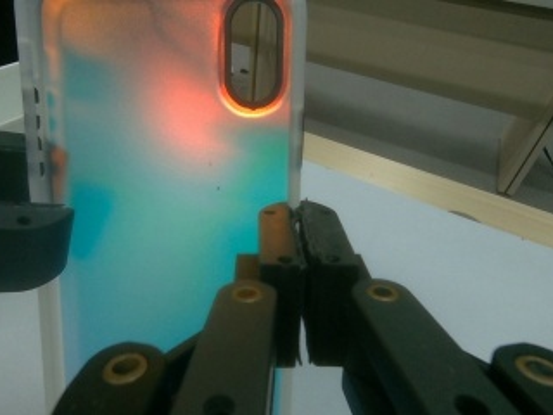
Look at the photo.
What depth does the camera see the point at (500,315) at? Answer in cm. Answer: 30.4 cm from the camera.
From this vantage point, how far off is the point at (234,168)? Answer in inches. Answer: 5.2 in.
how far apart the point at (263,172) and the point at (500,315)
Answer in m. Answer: ~0.266 m
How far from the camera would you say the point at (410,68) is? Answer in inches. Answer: It's about 65.3 in away.
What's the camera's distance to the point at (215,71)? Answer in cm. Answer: That's 11.9 cm.
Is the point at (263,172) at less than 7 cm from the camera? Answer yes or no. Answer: No.
